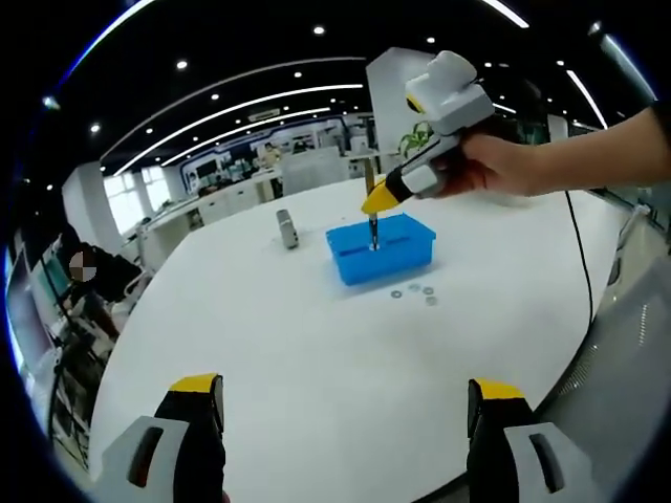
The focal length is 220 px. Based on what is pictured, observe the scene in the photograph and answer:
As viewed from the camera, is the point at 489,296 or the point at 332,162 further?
the point at 332,162

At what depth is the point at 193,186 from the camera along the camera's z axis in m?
3.901

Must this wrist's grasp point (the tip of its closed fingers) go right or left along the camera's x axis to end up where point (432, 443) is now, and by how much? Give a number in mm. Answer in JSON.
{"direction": "right", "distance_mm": 70}

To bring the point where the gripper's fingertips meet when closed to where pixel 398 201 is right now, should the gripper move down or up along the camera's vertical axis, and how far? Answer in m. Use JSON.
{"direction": "up", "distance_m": 0.128}

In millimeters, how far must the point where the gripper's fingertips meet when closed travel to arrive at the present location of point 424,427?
113

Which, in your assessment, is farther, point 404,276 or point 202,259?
point 202,259

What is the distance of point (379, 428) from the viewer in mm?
164

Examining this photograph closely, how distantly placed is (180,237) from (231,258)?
3048 mm

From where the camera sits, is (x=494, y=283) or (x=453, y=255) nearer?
(x=494, y=283)

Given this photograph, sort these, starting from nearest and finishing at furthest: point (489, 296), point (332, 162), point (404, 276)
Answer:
point (489, 296) < point (404, 276) < point (332, 162)

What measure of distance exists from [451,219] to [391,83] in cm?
306.1

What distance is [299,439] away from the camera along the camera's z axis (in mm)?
162

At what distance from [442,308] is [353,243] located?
8.67 inches

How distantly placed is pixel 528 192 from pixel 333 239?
33.3 cm

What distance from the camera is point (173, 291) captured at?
0.443 m

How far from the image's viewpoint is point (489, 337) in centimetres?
21.6

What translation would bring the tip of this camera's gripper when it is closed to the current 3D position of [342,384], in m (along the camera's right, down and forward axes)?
(-0.009, 0.062, 0.096)

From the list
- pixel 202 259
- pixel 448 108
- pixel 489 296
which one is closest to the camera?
pixel 448 108

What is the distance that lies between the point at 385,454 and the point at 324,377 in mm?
107

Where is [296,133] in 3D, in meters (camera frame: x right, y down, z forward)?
(-1.208, -3.187, 4.408)

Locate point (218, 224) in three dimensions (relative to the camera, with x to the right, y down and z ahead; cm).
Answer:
(-59.1, -20.5, 88.0)

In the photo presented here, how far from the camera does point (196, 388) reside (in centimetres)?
7.0

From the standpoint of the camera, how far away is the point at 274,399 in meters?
0.202

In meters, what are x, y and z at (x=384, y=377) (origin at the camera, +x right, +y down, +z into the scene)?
(0.038, 0.112, 0.209)

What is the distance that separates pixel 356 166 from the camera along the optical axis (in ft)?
11.614

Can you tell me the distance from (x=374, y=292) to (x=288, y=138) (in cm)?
531.3

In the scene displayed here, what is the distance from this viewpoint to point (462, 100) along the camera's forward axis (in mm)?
126
